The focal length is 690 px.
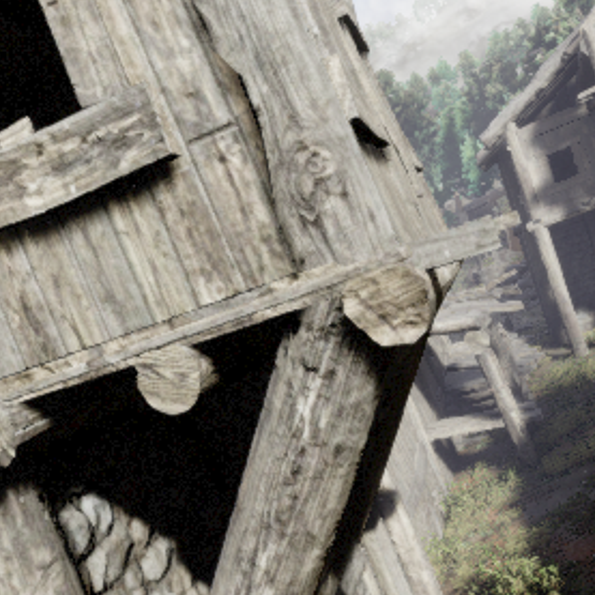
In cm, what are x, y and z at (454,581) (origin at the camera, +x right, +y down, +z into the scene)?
(280, 524, 1280)

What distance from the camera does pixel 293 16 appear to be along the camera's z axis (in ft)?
9.12

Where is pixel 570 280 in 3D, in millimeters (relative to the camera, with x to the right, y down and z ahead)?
(9291, -494, 25586)

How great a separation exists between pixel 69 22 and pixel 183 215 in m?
0.96

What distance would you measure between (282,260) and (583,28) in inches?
814

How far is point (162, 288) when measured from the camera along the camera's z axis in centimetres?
300

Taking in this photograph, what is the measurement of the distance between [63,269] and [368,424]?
154cm

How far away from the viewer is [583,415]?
17.6 m

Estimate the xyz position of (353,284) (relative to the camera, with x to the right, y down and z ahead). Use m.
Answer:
(0.19, -0.04, 2.56)

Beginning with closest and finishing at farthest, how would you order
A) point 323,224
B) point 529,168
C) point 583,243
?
point 323,224
point 529,168
point 583,243

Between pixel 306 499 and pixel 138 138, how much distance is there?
165 centimetres

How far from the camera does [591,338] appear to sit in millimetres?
25006

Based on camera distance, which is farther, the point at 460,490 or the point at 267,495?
the point at 460,490

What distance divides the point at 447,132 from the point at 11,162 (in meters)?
82.1

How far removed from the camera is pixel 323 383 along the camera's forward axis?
275cm

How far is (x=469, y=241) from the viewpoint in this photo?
110 inches

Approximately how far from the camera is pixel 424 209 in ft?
21.0

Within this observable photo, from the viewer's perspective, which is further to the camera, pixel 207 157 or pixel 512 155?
pixel 512 155

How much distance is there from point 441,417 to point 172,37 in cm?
1789

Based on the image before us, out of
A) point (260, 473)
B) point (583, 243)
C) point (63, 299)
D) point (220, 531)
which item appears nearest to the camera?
point (260, 473)

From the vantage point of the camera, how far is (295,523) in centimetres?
283

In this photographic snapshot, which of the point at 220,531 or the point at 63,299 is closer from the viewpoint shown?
the point at 63,299

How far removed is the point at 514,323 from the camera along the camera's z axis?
3123cm
